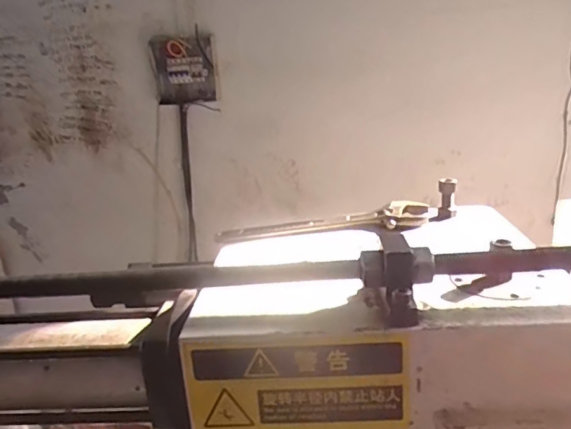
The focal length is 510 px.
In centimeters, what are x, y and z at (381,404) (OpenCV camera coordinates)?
(8.7, 17.3, 46.2)

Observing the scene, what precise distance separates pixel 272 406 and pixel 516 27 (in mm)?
1623

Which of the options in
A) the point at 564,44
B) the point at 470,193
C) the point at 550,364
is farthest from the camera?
the point at 470,193

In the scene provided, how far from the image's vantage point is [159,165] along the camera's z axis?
5.780 feet

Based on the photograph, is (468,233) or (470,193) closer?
(468,233)

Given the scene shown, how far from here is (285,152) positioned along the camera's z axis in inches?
71.00

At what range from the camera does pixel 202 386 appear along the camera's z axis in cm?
46.6

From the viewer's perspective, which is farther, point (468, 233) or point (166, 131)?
point (166, 131)

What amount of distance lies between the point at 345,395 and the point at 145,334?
0.23 m

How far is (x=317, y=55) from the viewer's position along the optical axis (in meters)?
1.74

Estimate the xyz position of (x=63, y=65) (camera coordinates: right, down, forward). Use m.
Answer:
(-0.768, -0.516, 1.755)

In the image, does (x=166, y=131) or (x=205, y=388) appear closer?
(x=205, y=388)

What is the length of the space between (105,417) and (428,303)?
0.37 meters

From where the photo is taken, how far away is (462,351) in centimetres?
44.2

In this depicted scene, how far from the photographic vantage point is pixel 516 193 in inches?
71.04

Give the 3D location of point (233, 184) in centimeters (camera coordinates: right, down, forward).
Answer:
(-18.8, -10.6, 182.7)

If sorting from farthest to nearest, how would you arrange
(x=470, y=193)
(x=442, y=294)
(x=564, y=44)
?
(x=470, y=193) → (x=564, y=44) → (x=442, y=294)

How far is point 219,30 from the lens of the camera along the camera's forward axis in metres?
1.64

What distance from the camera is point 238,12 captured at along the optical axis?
5.423 feet

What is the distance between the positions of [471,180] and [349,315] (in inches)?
59.17

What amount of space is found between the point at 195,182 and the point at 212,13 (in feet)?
1.87

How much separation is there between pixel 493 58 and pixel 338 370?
156.9 centimetres

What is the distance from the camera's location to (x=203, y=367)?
0.46 metres
